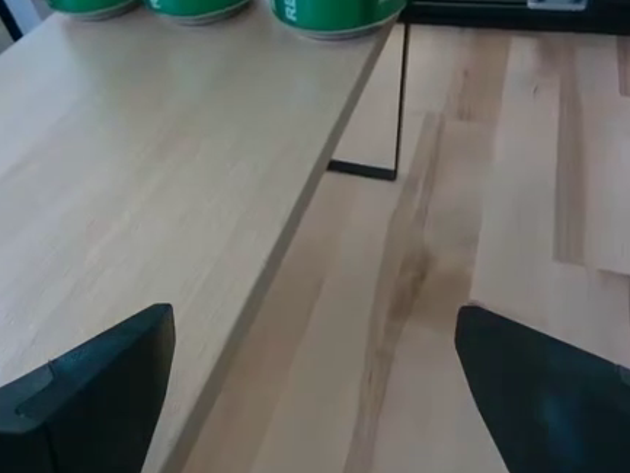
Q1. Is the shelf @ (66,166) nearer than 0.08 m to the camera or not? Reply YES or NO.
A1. NO

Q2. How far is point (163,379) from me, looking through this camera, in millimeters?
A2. 96 mm

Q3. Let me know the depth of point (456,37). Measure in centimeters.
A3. 48.2 cm

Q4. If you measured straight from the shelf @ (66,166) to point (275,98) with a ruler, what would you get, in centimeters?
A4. 8.7 cm

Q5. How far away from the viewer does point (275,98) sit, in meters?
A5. 0.192 m

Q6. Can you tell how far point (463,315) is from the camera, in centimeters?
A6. 10.9 cm

